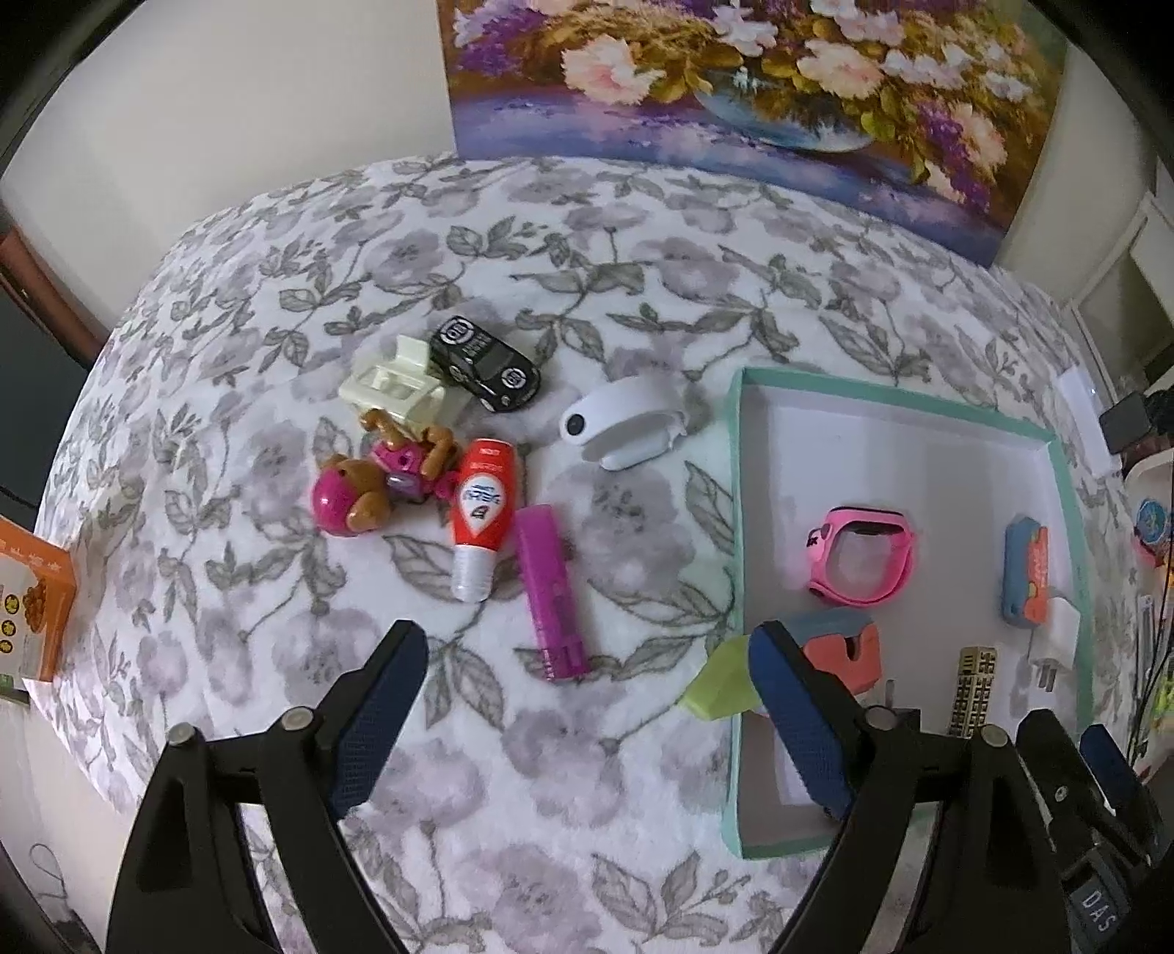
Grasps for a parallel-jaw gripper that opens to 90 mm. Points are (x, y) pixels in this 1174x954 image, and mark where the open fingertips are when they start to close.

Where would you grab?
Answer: [[545, 452], [700, 419]]

